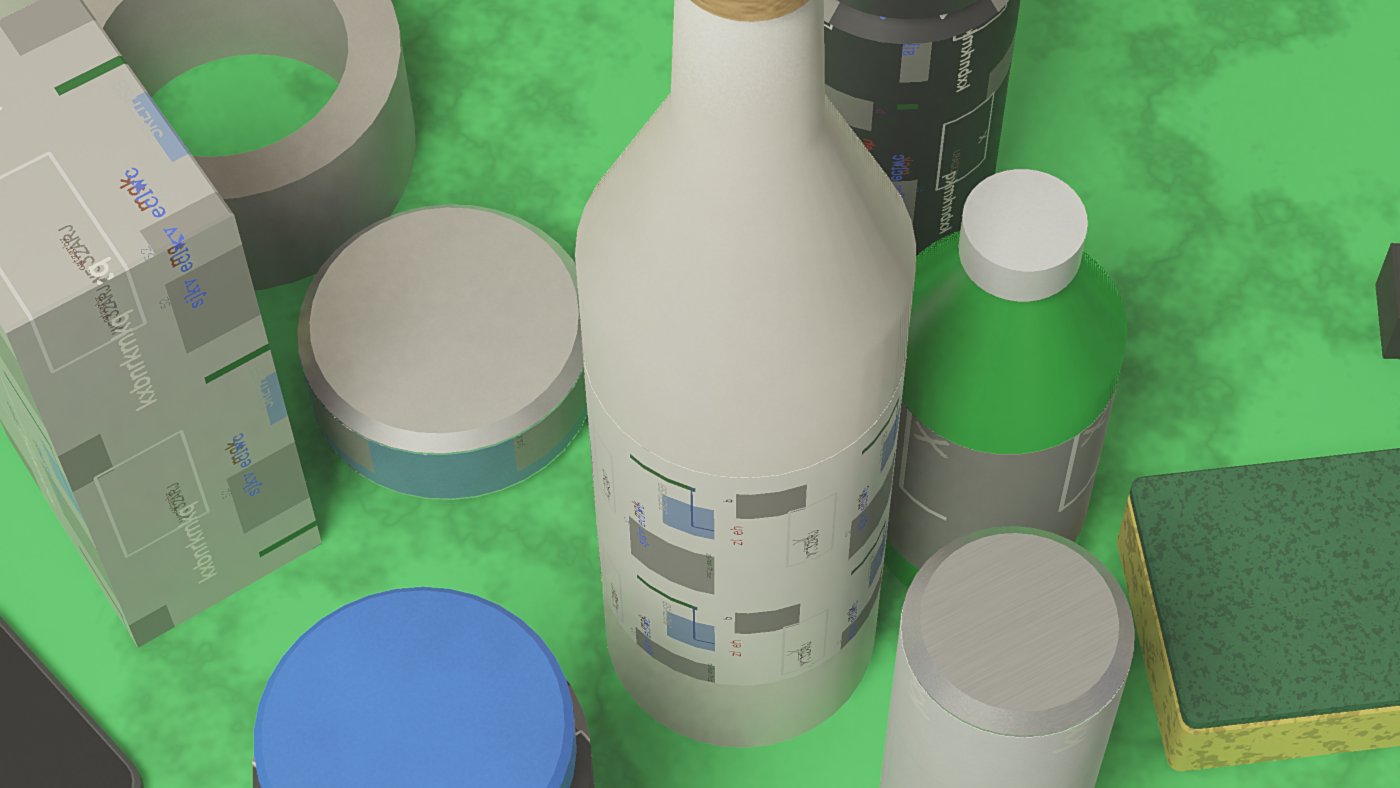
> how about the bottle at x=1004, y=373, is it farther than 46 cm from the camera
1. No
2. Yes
2.
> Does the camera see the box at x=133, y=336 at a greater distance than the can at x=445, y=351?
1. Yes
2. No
2.
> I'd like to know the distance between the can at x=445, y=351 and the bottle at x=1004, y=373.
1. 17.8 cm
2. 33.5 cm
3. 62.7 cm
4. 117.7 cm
1.
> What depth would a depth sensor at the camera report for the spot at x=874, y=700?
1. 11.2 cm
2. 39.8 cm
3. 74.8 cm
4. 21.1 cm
3.
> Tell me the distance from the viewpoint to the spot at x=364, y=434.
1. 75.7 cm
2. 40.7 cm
1.
